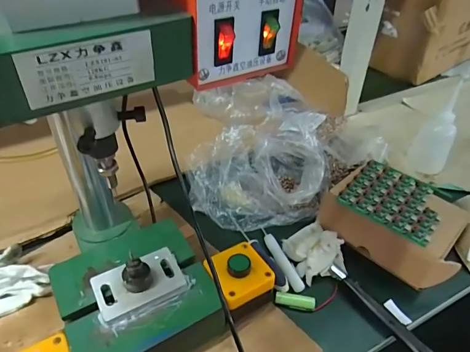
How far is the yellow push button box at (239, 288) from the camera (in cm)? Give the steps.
Opposite edges: (232, 246), (258, 307)
Actual size ≈ 8.4 cm
Apparent size = √((258 − 232)² + (307 − 246)²) = 66 px
Focal length ≈ 370 px
Distance from the camera = focal length × actual size / apparent size = 370 × 8.4 / 66 = 47.1 cm
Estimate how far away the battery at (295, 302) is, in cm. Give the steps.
Opposite edges: (275, 298), (315, 304)
Actual size ≈ 5.3 cm
Apparent size = √((315 − 275)² + (304 − 298)²) = 40 px
Distance from the camera = focal length × actual size / apparent size = 370 × 5.3 / 40 = 49.0 cm
